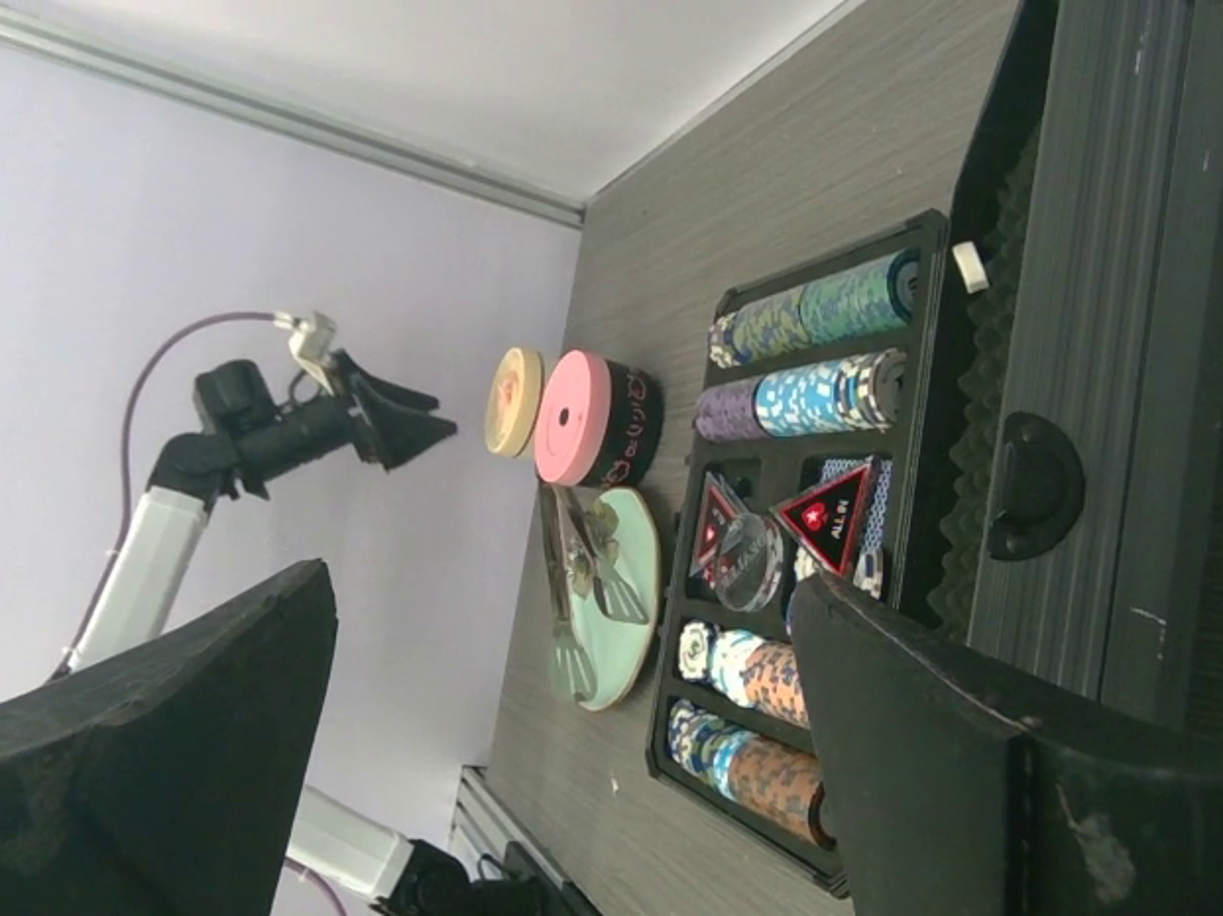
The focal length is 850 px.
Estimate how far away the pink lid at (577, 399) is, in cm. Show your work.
Real span ≈ 11.6 cm
Edge pixels: (559, 482), (587, 354)
Span in pixels = √((587 − 559)² + (482 − 354)²) = 131 px
Depth = focal length × real span / span in pixels = 850 × 11.6 / 131 = 75.3 cm
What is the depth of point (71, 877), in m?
0.071
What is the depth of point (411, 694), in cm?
105.5
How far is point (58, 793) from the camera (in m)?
0.069
